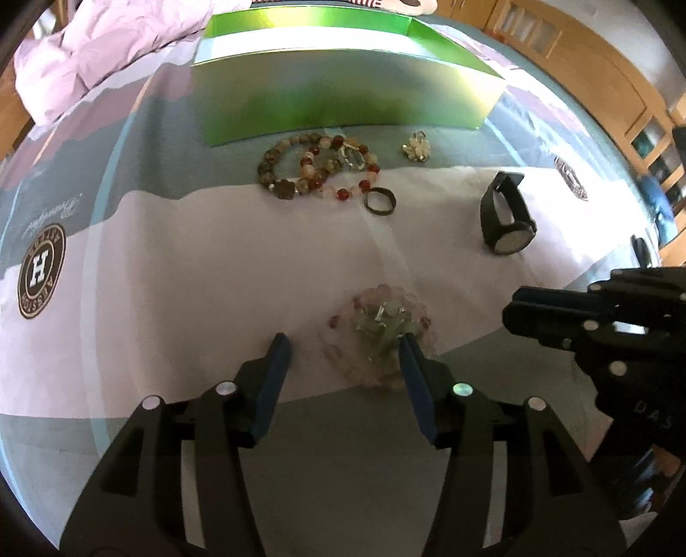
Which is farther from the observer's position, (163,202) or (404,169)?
(404,169)

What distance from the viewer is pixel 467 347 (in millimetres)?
135

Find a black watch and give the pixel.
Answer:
(506, 218)

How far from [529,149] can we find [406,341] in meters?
0.316

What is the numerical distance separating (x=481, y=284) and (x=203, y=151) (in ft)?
0.711

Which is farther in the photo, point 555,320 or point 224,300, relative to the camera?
point 224,300

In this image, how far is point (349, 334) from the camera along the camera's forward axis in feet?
0.422

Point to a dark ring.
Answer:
[380, 202]

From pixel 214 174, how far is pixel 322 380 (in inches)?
5.74

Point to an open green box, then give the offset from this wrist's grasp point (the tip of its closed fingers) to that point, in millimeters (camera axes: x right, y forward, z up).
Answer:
[343,92], offset (1, 30, 166)

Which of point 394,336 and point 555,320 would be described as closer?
point 555,320

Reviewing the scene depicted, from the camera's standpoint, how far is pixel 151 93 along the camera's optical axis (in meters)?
0.188

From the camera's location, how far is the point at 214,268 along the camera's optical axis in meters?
0.130

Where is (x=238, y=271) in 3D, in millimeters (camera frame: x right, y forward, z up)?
(-55, 132, 0)

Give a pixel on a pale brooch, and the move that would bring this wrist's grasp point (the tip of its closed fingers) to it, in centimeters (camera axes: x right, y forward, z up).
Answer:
(417, 146), offset (5.8, 5.1, 13.2)

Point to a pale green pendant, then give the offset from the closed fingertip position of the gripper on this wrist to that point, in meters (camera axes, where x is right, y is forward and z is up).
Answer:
(380, 325), offset (0.019, 0.001, 0.008)

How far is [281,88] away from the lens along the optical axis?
14.2cm

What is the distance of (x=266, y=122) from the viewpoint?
0.165 m

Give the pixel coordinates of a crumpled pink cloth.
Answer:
[99,46]

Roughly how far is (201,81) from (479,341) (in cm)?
23.2

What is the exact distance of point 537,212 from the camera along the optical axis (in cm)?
19.8

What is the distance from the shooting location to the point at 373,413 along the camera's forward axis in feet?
0.374

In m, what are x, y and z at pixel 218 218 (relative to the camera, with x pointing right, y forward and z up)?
(-0.074, 0.142, 0.032)
